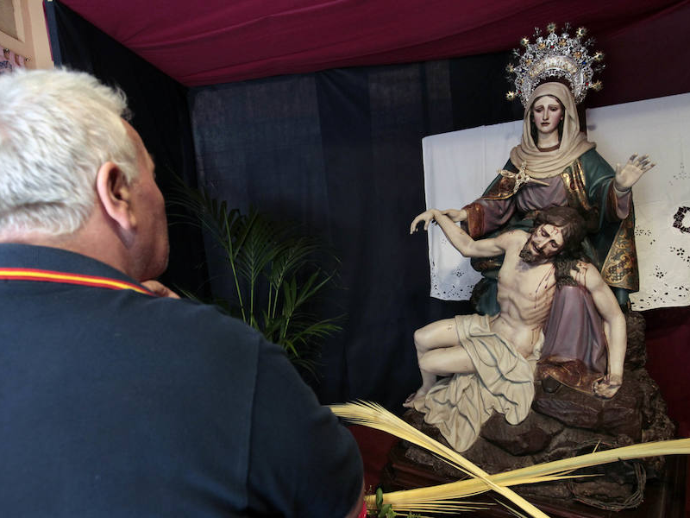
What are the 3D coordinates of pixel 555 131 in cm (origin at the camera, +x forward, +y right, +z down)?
(214, 99, -60)

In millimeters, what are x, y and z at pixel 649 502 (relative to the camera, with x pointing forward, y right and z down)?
(1815, 1210, 970)

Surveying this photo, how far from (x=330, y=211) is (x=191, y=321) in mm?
2659

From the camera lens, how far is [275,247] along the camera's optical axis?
8.93 feet

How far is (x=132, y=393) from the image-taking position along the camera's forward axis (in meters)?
0.52

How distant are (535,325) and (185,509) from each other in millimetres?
1910

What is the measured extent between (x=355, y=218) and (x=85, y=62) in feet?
5.93

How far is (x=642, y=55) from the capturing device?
8.16 feet

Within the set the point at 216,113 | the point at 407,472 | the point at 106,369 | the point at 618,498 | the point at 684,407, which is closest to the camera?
the point at 106,369

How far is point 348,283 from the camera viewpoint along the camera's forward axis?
3237 mm

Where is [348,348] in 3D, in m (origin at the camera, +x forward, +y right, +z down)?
(3.31, 0.03, 0.66)

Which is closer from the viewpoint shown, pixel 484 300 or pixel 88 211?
pixel 88 211

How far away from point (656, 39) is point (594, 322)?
5.30 ft

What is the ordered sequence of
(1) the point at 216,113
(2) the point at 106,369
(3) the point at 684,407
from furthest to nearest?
(1) the point at 216,113 → (3) the point at 684,407 → (2) the point at 106,369

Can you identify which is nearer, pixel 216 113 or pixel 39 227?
pixel 39 227

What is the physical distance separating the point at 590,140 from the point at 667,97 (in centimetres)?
39

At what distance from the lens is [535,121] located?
7.01 ft

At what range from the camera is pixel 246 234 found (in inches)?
103

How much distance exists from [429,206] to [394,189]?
0.29 metres

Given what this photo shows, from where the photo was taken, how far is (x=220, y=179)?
132 inches

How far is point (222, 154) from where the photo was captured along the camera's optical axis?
3326mm

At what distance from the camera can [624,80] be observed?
2536mm
